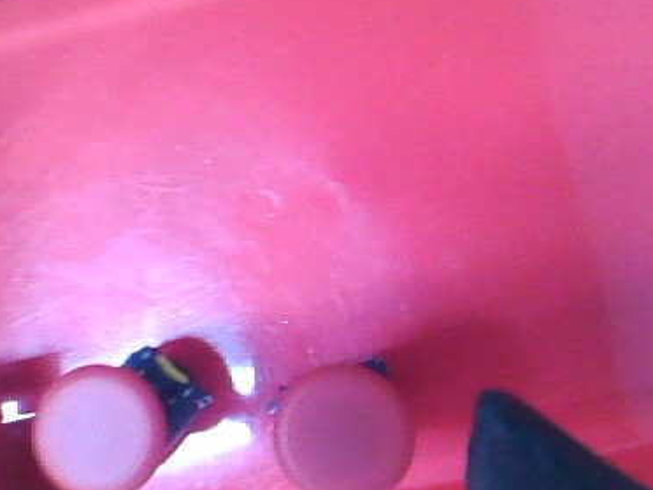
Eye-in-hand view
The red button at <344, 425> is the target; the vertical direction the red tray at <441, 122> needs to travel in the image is down.
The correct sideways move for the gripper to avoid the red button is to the left.
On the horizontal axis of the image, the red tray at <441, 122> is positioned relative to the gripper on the right.
